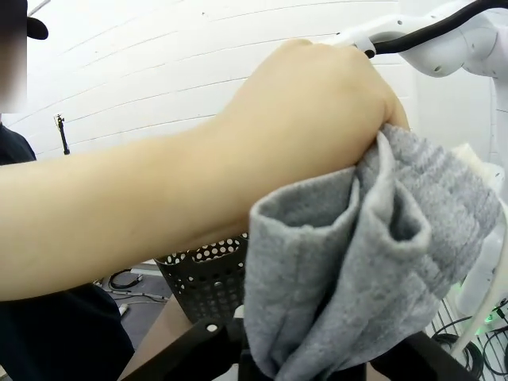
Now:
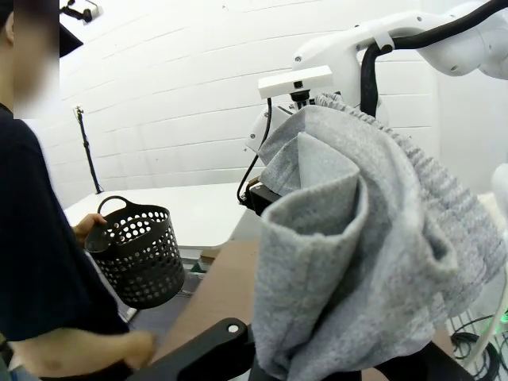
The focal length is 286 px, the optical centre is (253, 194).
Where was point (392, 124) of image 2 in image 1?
hidden
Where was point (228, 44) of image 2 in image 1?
[207, 51]
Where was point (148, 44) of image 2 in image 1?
[128, 51]
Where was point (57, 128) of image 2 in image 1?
[38, 136]
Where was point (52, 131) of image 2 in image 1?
[34, 139]
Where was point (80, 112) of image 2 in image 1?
[61, 120]
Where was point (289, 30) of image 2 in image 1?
[267, 36]
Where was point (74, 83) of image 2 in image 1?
[54, 91]
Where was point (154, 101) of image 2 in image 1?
[133, 108]
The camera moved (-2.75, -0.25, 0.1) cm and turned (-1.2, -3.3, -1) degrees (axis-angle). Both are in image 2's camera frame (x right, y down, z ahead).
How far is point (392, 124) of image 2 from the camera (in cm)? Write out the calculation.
Match in image 1: hidden, so can't triangulate
Depth ≈ 160.4 cm
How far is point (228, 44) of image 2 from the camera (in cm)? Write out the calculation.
Match in image 1: (207, 51)
Lens distortion: too large to triangulate
Depth ≈ 160.1 cm
